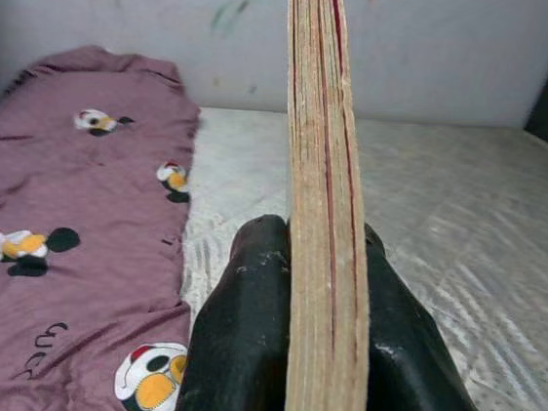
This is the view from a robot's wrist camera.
* **the spot at pixel column 419, row 213 depth from viewpoint:** 0.889 meters
* **the spot at pixel column 3, row 265 camera range:** 0.585 meters
* **the spot at pixel column 81, row 77 distance from lens:** 1.082 meters
* **lens-to-spot at pixel column 301, row 205 distance:** 0.072 meters
* **the spot at pixel column 170, row 71 vs the spot at pixel column 127, row 394 nearer camera:** the spot at pixel column 127, row 394
